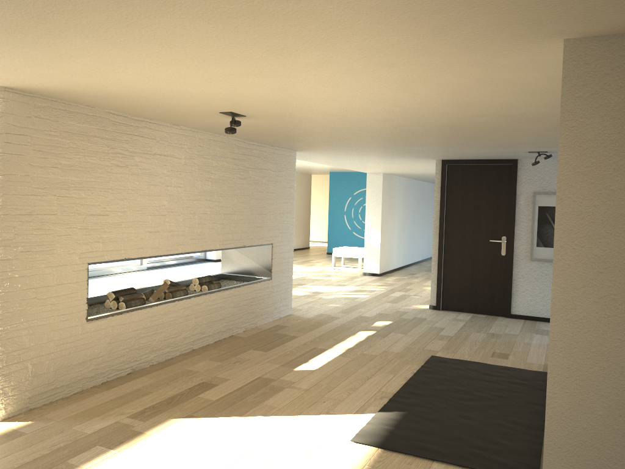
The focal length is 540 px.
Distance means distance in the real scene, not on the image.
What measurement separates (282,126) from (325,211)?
14.3 m

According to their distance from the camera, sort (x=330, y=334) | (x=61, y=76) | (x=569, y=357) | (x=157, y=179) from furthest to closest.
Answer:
1. (x=330, y=334)
2. (x=157, y=179)
3. (x=61, y=76)
4. (x=569, y=357)

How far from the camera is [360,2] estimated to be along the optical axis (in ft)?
5.43

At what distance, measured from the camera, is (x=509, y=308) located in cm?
665

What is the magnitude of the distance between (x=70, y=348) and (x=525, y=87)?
321cm

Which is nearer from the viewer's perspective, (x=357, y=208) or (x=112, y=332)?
(x=112, y=332)

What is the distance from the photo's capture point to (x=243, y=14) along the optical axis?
1790mm

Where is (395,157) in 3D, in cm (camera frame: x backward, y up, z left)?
(-690, 89, -105)

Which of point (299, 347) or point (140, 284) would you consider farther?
point (140, 284)

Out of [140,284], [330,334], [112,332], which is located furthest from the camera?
[140,284]

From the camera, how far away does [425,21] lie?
1.81 metres

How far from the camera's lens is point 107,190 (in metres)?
3.84

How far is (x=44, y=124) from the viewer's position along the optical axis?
3366 mm

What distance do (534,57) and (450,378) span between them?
2739mm

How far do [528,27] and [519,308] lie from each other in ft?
17.7

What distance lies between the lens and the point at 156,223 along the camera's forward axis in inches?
170

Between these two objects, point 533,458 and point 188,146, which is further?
point 188,146

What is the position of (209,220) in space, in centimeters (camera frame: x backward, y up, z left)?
(-495, 7, 94)

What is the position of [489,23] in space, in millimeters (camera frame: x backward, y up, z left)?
(-1807, 681, -592)

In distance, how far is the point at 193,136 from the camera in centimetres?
471

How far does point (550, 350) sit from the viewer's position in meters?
1.99

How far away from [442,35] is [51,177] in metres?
2.62

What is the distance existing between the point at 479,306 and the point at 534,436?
377 cm
